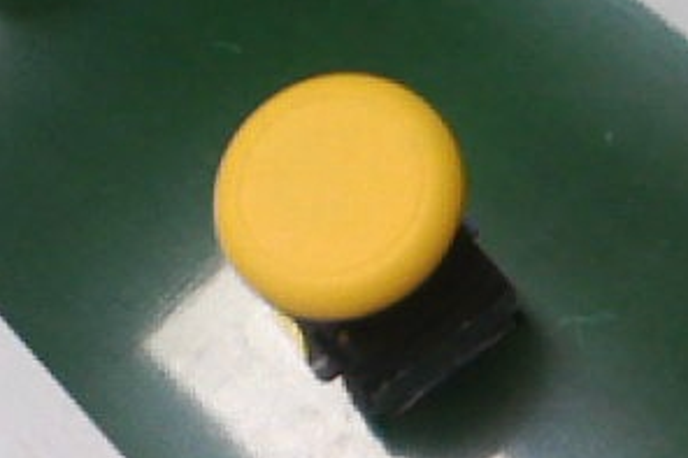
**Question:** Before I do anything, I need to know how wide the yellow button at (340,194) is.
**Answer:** I'd say 4 centimeters.

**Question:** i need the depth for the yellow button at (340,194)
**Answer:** Roughly 17 centimeters from the viewpoint.

